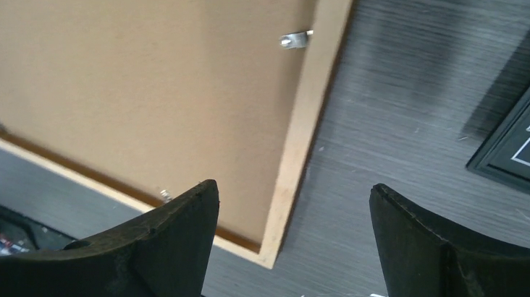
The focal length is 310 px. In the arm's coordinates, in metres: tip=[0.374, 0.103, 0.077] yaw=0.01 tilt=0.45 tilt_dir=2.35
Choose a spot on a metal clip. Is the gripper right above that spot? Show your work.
Metal clip: at (293, 40)
Where the gripper would land: (326, 128)
Offset right in the picture ≈ -0.017 m
Offset up in the picture ≈ 0.057 m
Picture right, in the arm's axes = (cos(yaw), sin(yaw)) = (cos(0.01), sin(0.01)) = (1.000, 0.010)
Picture up, in the arm's axes = (-sin(yaw), cos(yaw)) = (-0.010, 1.000)
Move = offset right × picture right + offset up × picture up = -0.017 × (1.000, 0.010) + 0.057 × (-0.010, 1.000) = (-0.018, 0.057) m
Goal = tip + move = (0.374, 0.103) + (-0.018, 0.057) = (0.356, 0.160) m
Length of the move = √((-0.018)² + 0.057²) = 0.060 m
Lined up (within 0.02 m)? 0.060 ≥ 0.02, so no
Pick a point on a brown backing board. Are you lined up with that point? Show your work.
Brown backing board: at (148, 76)
Where the gripper would land: (326, 128)
Offset right in the picture ≈ -0.125 m
Offset up in the picture ≈ 0.025 m
Picture right, in the arm's axes = (cos(yaw), sin(yaw)) = (cos(0.01), sin(0.01)) = (1.000, 0.010)
Picture up, in the arm's axes = (-sin(yaw), cos(yaw)) = (-0.010, 1.000)
Move = offset right × picture right + offset up × picture up = -0.125 × (1.000, 0.010) + 0.025 × (-0.010, 1.000) = (-0.125, 0.024) m
Goal = tip + move = (0.374, 0.103) + (-0.125, 0.024) = (0.249, 0.127) m
Length of the move = √((-0.125)² + 0.024²) = 0.127 m
Lined up (within 0.02 m)? 0.127 ≥ 0.02, so no
